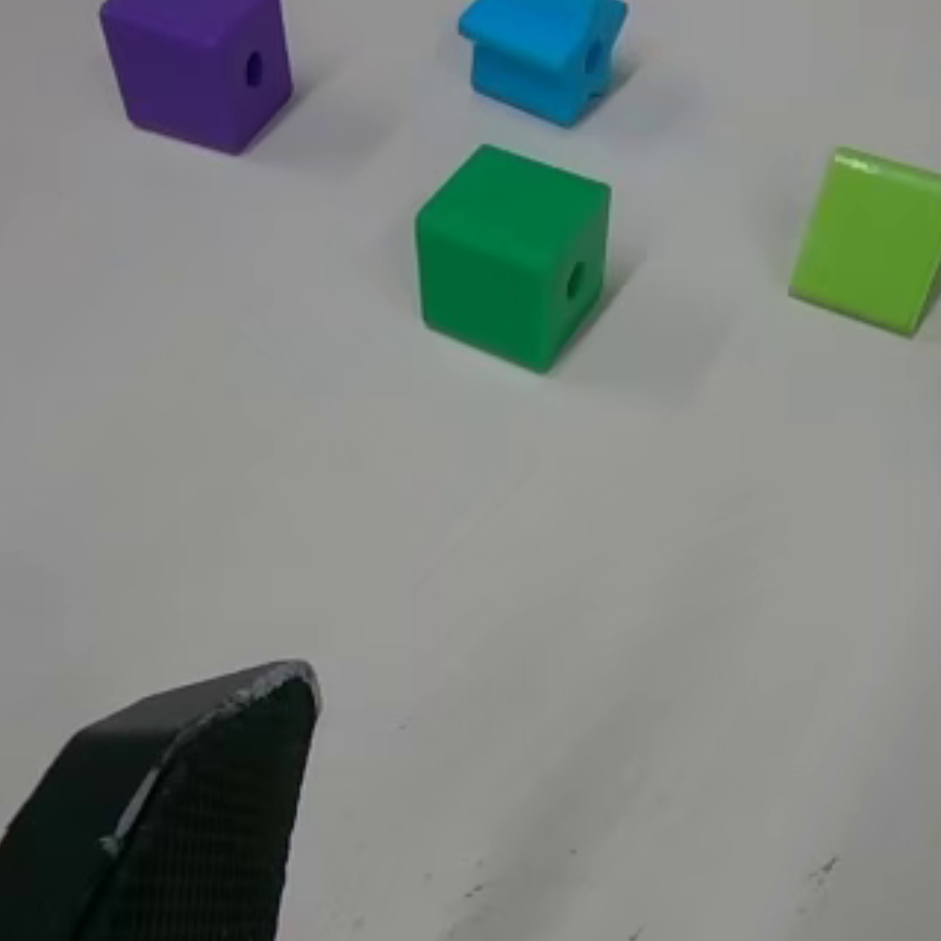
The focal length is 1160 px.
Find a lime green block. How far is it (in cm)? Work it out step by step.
Position in the image: (883, 219)
Opposite edges: (852, 313), (901, 165)
Apparent size = √((901 − 852)² + (313 − 165)²) = 156 px
Physical size ≈ 3.4 cm
Depth = focal length × physical size / apparent size = 1160 × 3.4 / 156 = 25.3 cm
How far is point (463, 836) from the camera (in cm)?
19.1
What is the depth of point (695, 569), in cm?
22.5
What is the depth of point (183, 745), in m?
0.07
